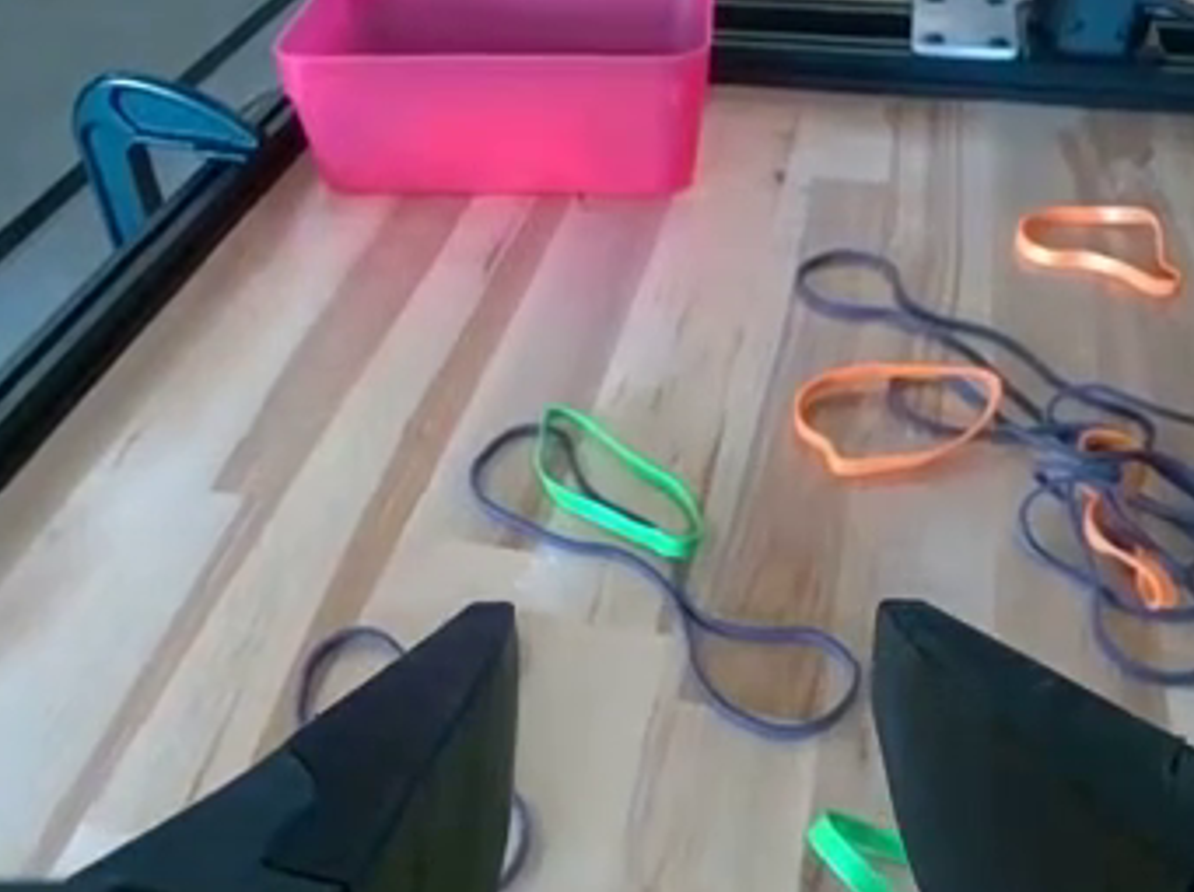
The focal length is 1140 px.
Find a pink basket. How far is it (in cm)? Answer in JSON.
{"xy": [495, 71], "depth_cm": 45.9}
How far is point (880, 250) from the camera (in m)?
0.458
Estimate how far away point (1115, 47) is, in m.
0.535
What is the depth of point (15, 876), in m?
0.273
